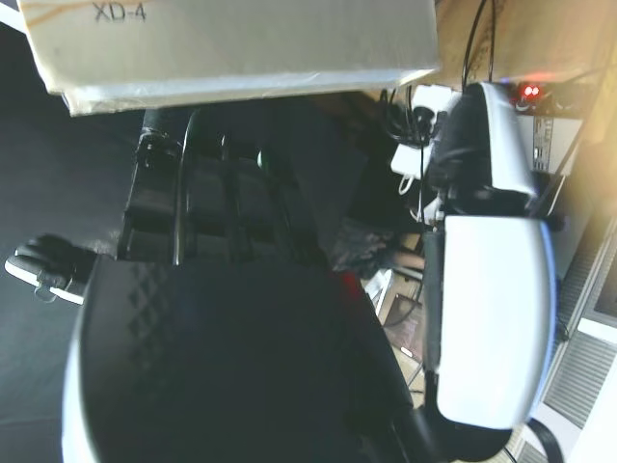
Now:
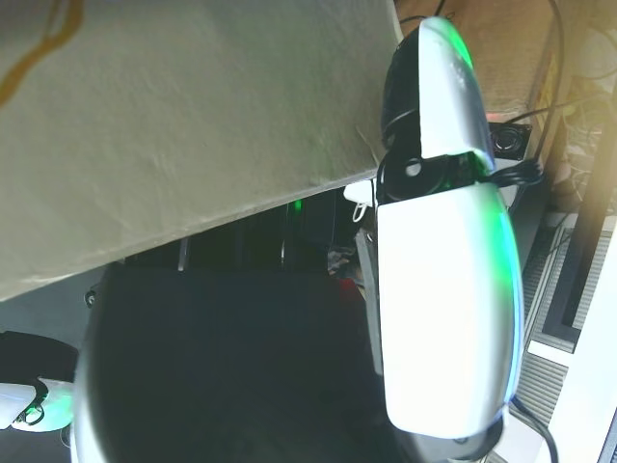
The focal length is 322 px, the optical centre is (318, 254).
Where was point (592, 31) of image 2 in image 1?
out of view
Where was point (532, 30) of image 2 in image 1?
out of view
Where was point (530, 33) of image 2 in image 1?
out of view
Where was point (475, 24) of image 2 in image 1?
out of view
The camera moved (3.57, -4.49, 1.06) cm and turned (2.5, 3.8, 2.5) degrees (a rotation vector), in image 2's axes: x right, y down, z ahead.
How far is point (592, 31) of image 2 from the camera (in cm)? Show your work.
Same point in image 1: out of view, so can't triangulate
Depth ≈ 46.9 cm
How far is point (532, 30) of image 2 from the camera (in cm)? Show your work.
Same point in image 1: out of view, so can't triangulate
Depth ≈ 43.3 cm
